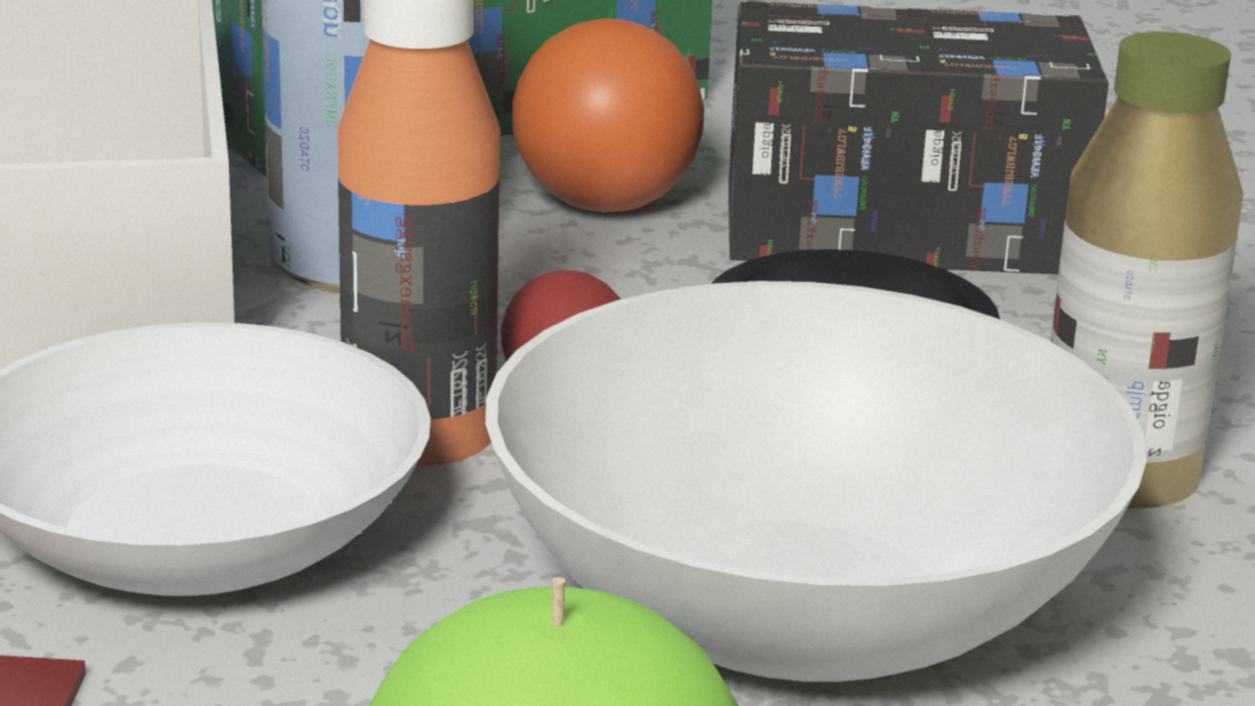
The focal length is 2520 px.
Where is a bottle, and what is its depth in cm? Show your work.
Position in the image: (1155, 250)
Edge pixels: (1061, 256), (1230, 281)
Apparent span = √((1230 − 1061)² + (281 − 256)²) = 171 px
Physical span ≈ 4.7 cm
Distance from the camera = focal length × physical span / apparent span = 2520 × 4.7 / 171 = 69.3 cm
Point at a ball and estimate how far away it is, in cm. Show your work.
Position in the image: (608, 116)
Edge pixels: (608, 19), (608, 211)
Apparent span = 211 − 19 = 192 px
Physical span ≈ 6.7 cm
Distance from the camera = focal length × physical span / apparent span = 2520 × 6.7 / 192 = 87.9 cm
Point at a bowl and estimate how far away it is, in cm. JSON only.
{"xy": [200, 453], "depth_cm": 71.8}
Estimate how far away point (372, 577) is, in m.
0.671
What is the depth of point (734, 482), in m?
0.706
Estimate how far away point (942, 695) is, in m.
0.629
